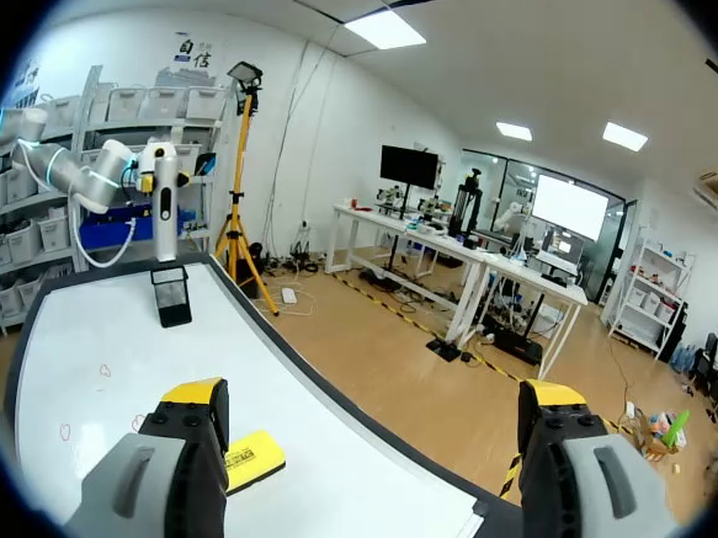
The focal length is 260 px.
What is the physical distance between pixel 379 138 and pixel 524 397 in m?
3.855

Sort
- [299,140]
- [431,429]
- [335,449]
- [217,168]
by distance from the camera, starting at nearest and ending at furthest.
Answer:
[335,449], [431,429], [217,168], [299,140]

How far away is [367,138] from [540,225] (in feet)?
8.118

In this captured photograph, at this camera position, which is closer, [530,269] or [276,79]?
[530,269]

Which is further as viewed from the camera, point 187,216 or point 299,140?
point 299,140

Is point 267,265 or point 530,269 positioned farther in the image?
point 267,265

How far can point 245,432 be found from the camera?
0.263 metres

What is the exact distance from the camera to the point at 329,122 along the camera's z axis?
2.740m

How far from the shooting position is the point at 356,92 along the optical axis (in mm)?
2805

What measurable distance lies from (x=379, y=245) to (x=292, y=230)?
5.520ft

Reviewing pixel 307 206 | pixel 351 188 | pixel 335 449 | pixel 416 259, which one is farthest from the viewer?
pixel 416 259

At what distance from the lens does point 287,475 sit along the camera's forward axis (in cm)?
22.0

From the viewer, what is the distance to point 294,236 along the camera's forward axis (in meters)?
3.015

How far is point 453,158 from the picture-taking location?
198.98 inches

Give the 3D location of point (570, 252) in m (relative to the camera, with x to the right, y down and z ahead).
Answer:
(1.630, -0.130, 1.515)

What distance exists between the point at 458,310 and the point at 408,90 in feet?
11.241

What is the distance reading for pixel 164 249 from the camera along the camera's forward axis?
36.9 centimetres

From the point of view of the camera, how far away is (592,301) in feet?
12.803

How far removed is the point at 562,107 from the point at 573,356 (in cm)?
297.7

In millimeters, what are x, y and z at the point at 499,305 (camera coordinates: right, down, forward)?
(1549, 409, 2559)

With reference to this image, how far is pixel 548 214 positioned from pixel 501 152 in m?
4.072

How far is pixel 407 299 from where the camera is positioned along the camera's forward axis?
257.2cm

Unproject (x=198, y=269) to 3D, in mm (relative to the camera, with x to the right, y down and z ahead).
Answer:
(-475, -1, 665)
